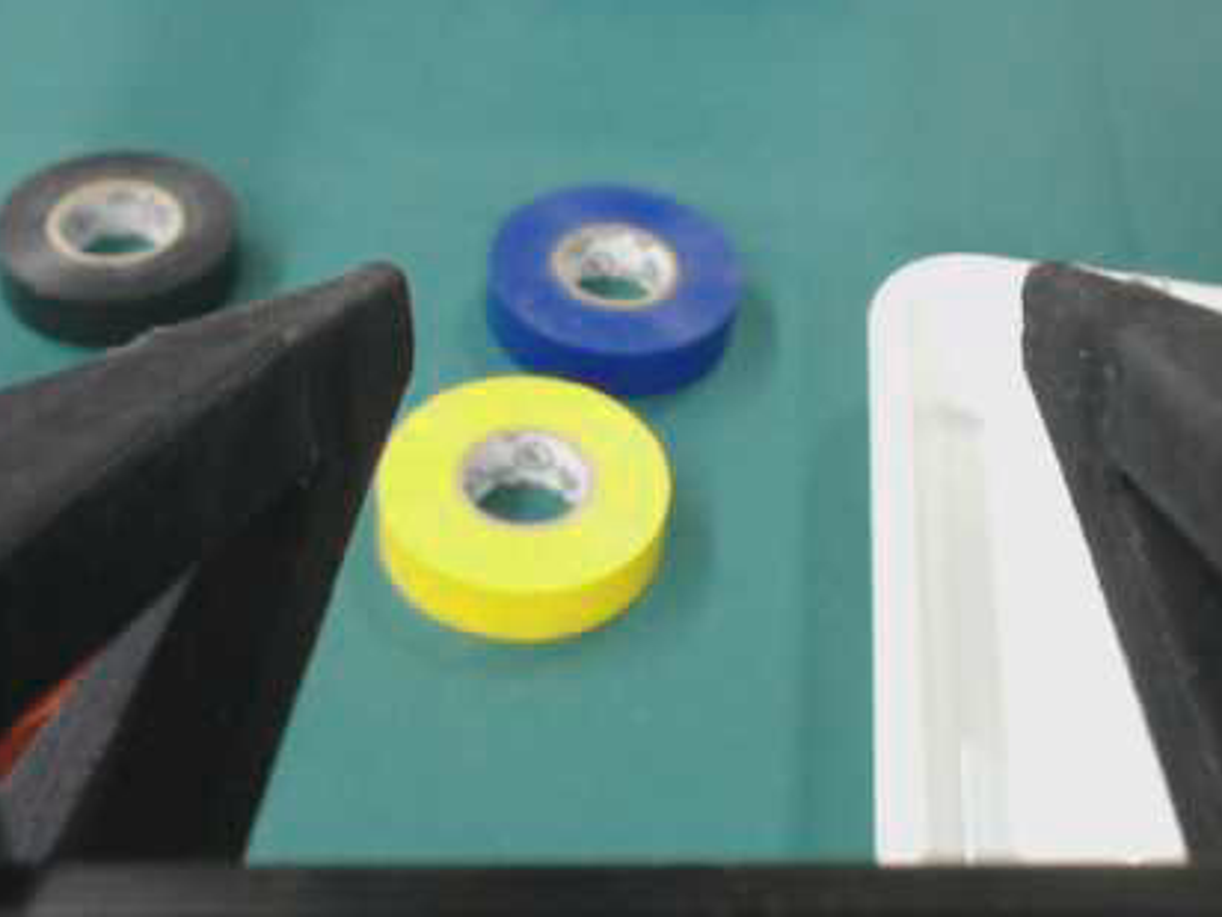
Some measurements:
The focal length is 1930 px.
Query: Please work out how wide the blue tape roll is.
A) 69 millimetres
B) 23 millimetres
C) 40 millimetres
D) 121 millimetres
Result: A
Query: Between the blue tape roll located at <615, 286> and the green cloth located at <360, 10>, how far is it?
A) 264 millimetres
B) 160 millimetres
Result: B
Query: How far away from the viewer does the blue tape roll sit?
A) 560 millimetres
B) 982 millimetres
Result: A
